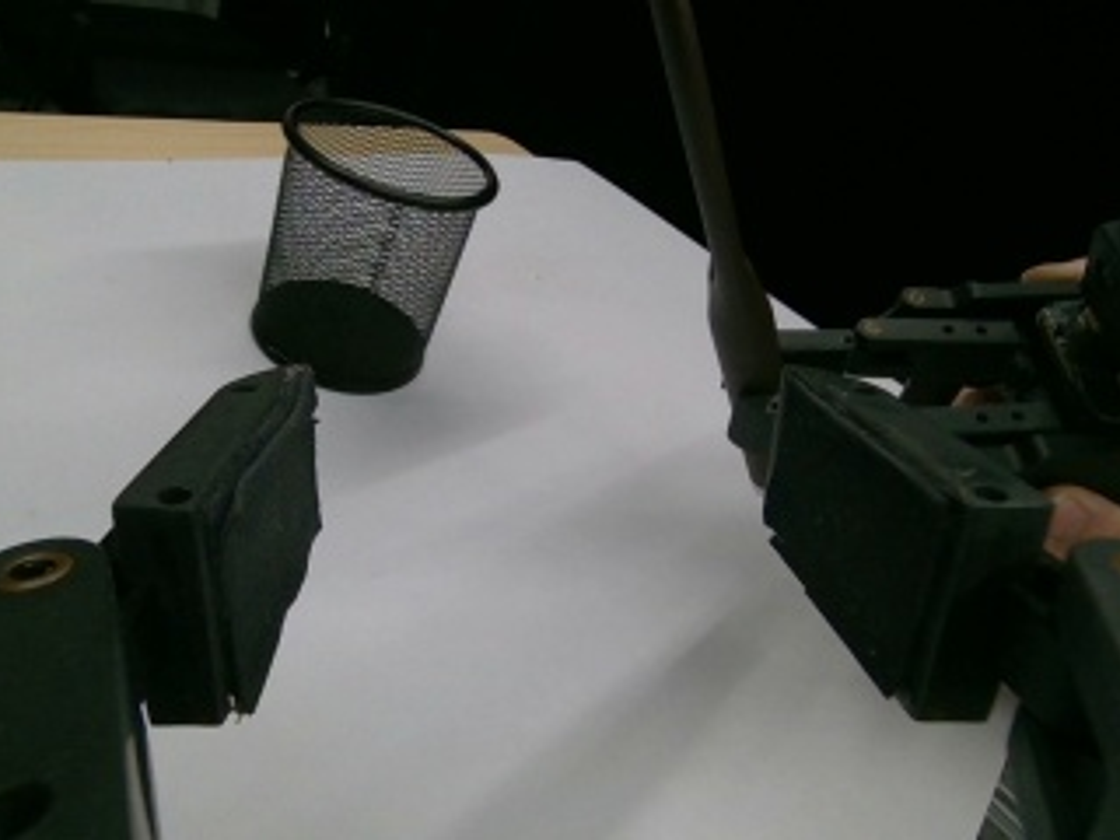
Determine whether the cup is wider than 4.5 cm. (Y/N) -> Y
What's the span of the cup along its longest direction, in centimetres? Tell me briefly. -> Probably 12.7 cm.
